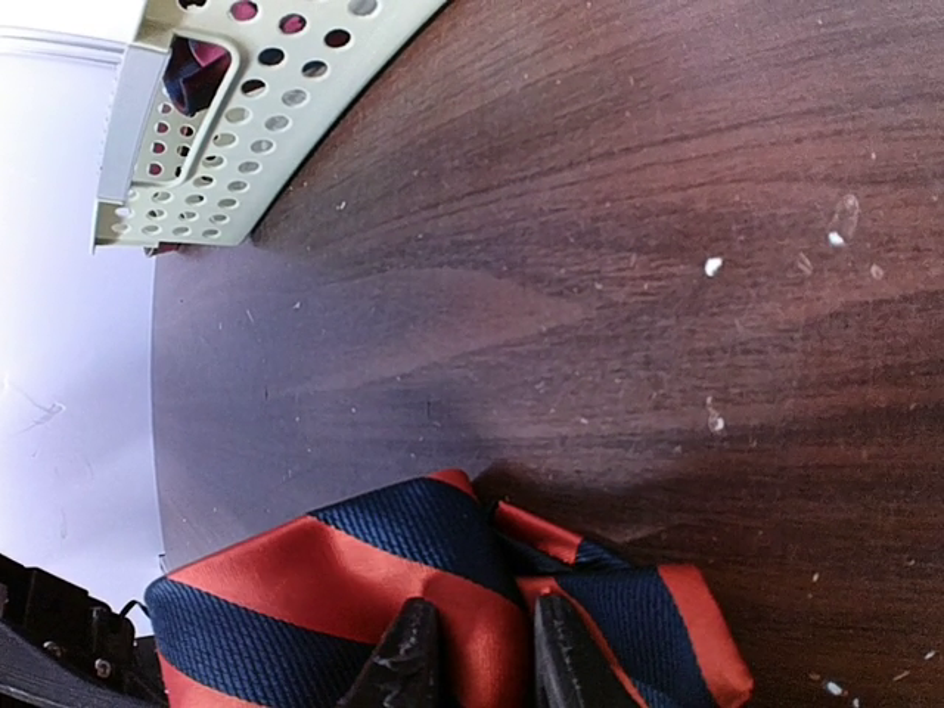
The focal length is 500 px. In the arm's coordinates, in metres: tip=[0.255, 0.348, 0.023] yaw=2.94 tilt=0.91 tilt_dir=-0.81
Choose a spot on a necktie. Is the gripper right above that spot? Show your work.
Necktie: pixel (276, 620)
Where the gripper would land: (486, 619)
Error right in the picture: about -0.019 m
Error up in the picture: about 0.003 m
Picture right, in the arm's axes = (cos(yaw), sin(yaw)) = (cos(2.94), sin(2.94)) = (-0.980, 0.200)
Picture up, in the arm's axes = (-sin(yaw), cos(yaw)) = (-0.200, -0.980)
Move = error right * picture right + error up * picture up = -0.019 * (-0.980, 0.200) + 0.003 * (-0.200, -0.980) = (0.018, -0.007) m
Goal = tip + move = (0.255, 0.348) + (0.018, -0.007) = (0.273, 0.341) m
Distance to move = sqrt(0.018^2 + (-0.007)^2) = 0.019 m
Lined up (within 0.02 m)? 0.019 < 0.02, so yes
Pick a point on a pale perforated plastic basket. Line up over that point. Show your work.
Pale perforated plastic basket: pixel (185, 180)
Where the gripper would land: (486, 619)
Error right in the picture: about -0.132 m
Error up in the picture: about 0.130 m
Picture right, in the arm's axes = (cos(yaw), sin(yaw)) = (cos(2.94), sin(2.94)) = (-0.980, 0.200)
Picture up, in the arm's axes = (-sin(yaw), cos(yaw)) = (-0.200, -0.980)
Move = error right * picture right + error up * picture up = -0.132 * (-0.980, 0.200) + 0.130 * (-0.200, -0.980) = (0.103, -0.154) m
Goal = tip + move = (0.255, 0.348) + (0.103, -0.154) = (0.358, 0.194) m
Distance to move = sqrt(0.103^2 + (-0.154)^2) = 0.185 m
Lined up to begin with (within 0.02 m)? 0.185 >= 0.02, so no
